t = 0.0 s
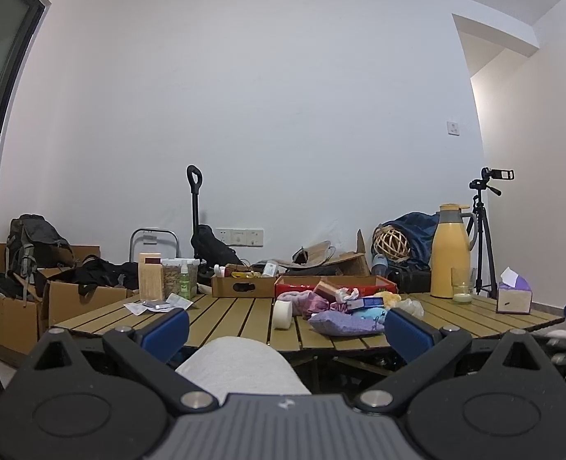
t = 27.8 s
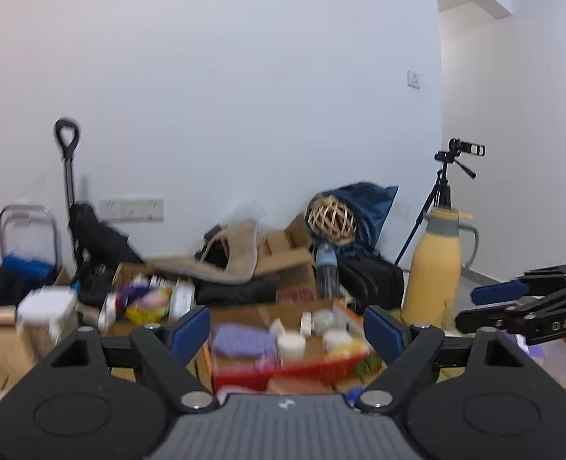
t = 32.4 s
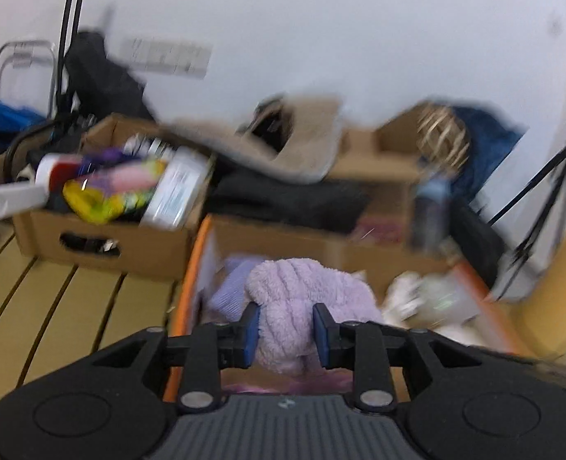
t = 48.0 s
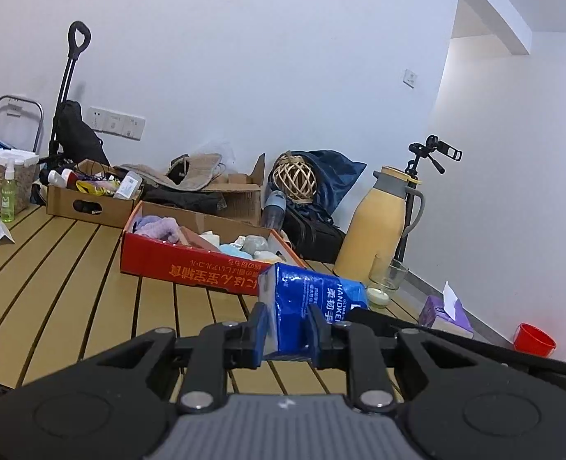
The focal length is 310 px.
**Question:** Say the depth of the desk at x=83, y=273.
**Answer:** Its depth is about 40.9 centimetres.

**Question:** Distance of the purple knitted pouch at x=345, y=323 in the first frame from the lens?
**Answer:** Its depth is about 55.8 centimetres.

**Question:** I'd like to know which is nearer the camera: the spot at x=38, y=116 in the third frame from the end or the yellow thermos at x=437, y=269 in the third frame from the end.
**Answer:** The closer one is the yellow thermos at x=437, y=269 in the third frame from the end.

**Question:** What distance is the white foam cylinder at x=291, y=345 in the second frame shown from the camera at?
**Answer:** The depth is 59.1 centimetres.

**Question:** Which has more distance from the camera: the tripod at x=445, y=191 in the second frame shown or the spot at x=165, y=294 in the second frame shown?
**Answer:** The tripod at x=445, y=191 in the second frame shown, it's more distant.

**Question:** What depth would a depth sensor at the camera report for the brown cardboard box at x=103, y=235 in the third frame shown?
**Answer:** Its depth is about 26.4 centimetres.

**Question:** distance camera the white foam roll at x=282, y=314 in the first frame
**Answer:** Its depth is about 61.0 centimetres.

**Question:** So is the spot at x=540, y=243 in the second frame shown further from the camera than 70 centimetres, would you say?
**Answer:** Yes.

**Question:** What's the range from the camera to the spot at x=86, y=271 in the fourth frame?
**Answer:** Looks like 41.7 centimetres.

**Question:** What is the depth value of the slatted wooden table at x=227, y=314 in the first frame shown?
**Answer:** 75.1 centimetres from the camera.

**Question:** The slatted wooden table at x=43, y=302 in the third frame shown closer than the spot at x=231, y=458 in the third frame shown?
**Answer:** No.

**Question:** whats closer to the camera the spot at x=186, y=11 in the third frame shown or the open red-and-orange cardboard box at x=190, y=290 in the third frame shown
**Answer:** The open red-and-orange cardboard box at x=190, y=290 in the third frame shown, I think.

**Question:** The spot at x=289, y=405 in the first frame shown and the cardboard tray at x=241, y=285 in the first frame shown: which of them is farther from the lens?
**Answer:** The cardboard tray at x=241, y=285 in the first frame shown is further.

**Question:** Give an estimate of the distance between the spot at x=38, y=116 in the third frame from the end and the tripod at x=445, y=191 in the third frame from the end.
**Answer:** The distance is about 167.9 centimetres.

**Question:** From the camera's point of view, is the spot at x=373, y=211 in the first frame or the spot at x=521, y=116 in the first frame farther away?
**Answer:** It's the spot at x=521, y=116 in the first frame.

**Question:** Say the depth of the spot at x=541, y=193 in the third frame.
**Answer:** 95.1 centimetres, roughly.

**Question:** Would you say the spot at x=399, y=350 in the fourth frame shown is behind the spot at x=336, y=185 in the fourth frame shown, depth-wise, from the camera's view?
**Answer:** No.

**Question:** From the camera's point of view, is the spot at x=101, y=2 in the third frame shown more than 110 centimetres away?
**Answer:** No.

